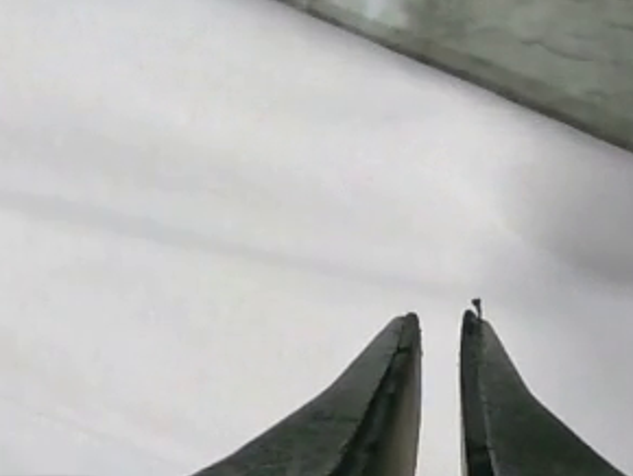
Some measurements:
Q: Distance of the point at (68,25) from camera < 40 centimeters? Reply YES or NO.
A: YES.
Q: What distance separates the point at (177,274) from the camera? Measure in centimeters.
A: 21.6 centimeters.
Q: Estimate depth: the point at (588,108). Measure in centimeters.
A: 17.2 centimeters.
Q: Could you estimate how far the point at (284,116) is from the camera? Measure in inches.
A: 7.5 inches.
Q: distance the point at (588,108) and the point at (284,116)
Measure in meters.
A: 0.065 meters.
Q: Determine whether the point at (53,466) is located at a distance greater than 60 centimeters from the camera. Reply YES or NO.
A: NO.
